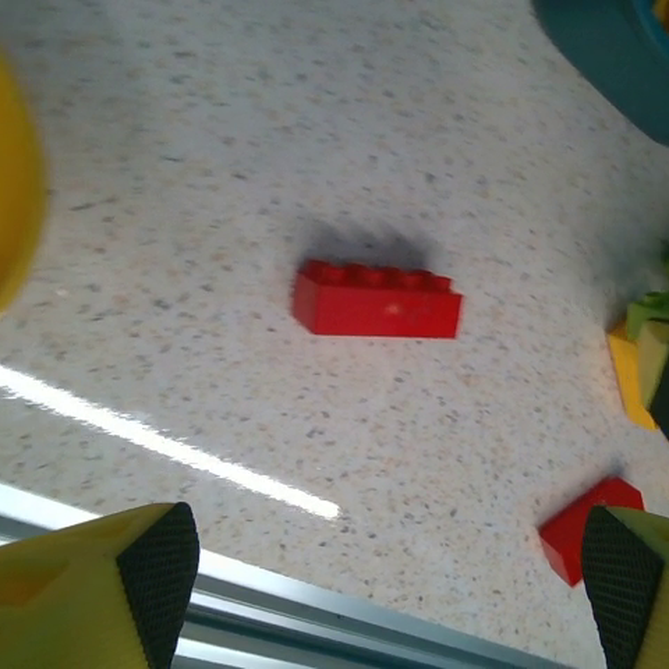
Does the long red plastic brick at pixel x=351, y=300 stretch wider than 2 inches? Write 1 for yes and 0 for no. -> 0
Need the farther of the long red plastic brick at pixel x=351, y=300 and the yellow brick at pixel x=625, y=351 from the camera. -> the yellow brick
What distance is there between the long red plastic brick at pixel x=351, y=300 and the yellow brick at pixel x=625, y=351? Spell it out. -> seven inches
